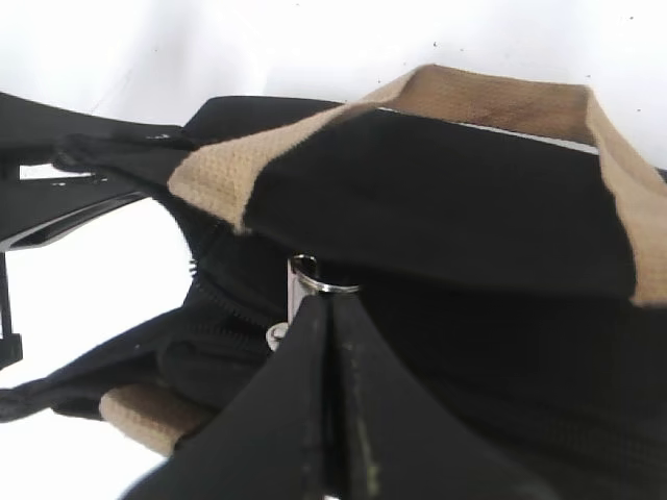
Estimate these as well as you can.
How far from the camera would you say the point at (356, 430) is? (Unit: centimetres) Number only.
6.9

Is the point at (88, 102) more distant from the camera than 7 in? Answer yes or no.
Yes

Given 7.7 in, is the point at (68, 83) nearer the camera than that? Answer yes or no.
No

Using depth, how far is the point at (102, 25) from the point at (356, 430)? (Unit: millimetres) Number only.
369

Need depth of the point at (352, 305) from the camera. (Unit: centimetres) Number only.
11.1

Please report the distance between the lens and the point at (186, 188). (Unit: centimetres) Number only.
14.3

